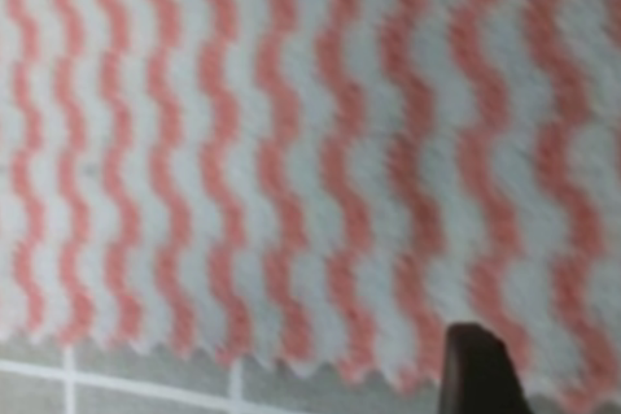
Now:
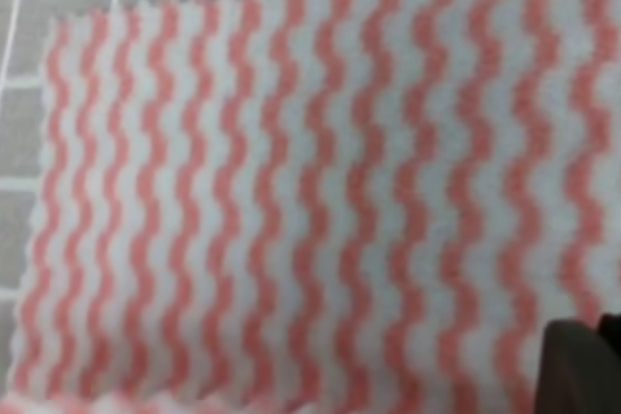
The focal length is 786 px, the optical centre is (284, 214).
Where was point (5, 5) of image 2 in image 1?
out of view
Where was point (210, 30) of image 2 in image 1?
out of view
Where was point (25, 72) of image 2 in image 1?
out of view
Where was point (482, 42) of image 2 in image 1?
out of view
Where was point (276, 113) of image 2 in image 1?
out of view
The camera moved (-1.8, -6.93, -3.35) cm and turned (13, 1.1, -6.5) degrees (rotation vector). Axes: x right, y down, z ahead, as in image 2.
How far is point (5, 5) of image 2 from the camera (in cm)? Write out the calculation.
In image 1: out of view, so can't triangulate
Depth ≈ 30.4 cm
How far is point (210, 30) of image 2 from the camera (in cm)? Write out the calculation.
In image 1: out of view, so can't triangulate
Depth ≈ 25.0 cm
